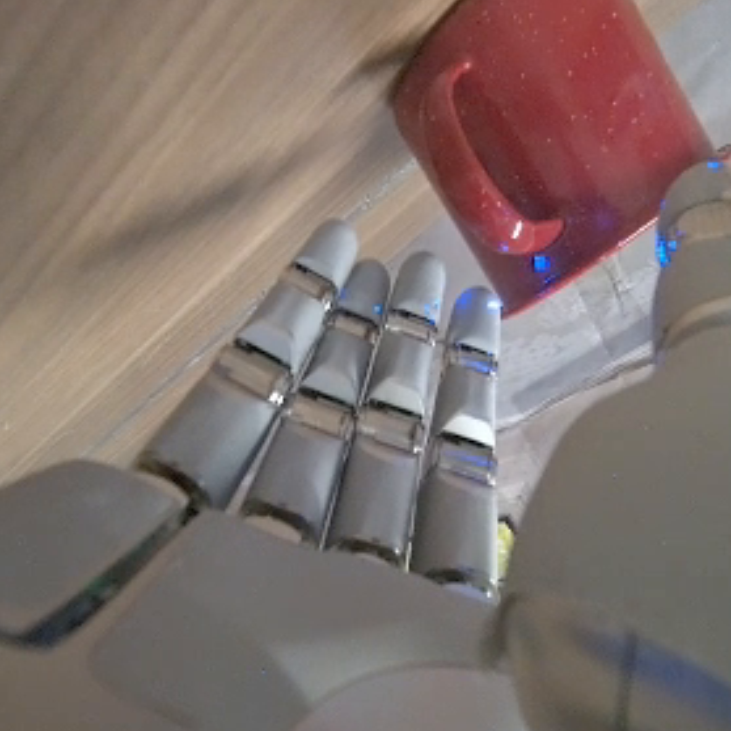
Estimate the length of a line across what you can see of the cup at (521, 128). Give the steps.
Actual span ≈ 7.3 cm
Endpoints: (433, 180), (658, 50)
Apparent span = √((658 − 433)² + (180 − 50)²) = 260 px
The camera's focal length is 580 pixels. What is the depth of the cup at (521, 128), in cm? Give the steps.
Distance = focal length × actual span ÷ apparent span = 580 × 7.3 ÷ 260 = 16.3 cm
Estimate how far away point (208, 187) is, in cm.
16.5
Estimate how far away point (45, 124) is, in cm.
10.3
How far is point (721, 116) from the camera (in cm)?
46.3
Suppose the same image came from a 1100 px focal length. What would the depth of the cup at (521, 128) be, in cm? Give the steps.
Distance = focal length × actual span ÷ apparent span = 1100 × 7.3 ÷ 260 = 30.9 cm
